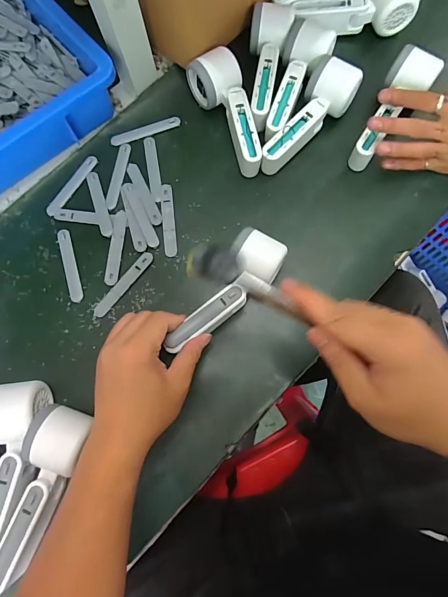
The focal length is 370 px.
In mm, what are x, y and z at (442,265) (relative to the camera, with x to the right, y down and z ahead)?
(626, -94, 1046)

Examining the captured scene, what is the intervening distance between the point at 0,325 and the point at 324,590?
0.444 metres

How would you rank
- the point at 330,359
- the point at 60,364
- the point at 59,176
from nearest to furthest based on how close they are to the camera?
the point at 330,359 < the point at 60,364 < the point at 59,176

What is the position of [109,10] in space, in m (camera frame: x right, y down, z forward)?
(-0.122, -0.308, 0.387)

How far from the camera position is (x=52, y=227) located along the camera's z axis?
46.5 cm

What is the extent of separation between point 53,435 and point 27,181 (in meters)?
0.323

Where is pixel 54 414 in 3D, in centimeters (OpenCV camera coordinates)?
(-17.2, 11.8, 37.4)

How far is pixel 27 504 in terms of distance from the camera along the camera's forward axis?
349mm

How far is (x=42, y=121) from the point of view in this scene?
0.415 meters

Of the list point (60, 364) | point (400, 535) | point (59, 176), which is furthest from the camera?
point (59, 176)

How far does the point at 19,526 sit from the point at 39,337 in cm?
19.3

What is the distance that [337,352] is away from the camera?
27.5 centimetres

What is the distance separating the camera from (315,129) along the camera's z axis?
463 mm

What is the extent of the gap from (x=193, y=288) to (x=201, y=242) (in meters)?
0.059

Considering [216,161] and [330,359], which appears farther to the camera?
[216,161]

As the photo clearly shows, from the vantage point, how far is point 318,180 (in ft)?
1.519

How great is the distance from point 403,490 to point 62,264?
1.549 feet

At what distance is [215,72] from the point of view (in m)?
0.450

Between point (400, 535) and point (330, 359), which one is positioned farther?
point (400, 535)

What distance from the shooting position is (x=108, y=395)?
33.1 centimetres

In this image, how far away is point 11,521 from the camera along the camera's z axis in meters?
0.354

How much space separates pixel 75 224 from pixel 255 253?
0.779 ft
